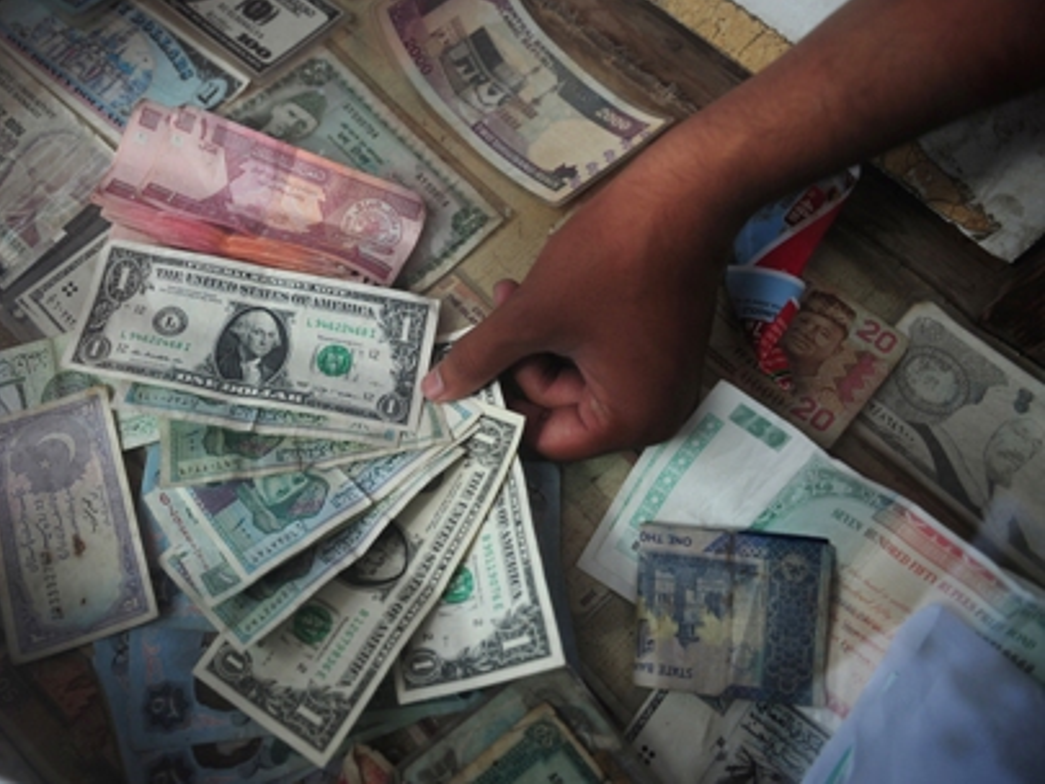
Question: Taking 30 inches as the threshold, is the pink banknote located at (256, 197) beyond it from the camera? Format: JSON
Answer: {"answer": false}

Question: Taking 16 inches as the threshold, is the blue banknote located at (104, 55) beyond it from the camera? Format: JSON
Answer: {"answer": true}

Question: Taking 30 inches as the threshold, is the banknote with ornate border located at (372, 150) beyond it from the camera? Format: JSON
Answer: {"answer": false}

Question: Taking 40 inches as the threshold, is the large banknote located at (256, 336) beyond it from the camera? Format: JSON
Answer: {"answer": false}

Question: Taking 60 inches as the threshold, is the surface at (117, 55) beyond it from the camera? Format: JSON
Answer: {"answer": false}

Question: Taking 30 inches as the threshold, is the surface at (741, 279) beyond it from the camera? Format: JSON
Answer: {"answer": false}

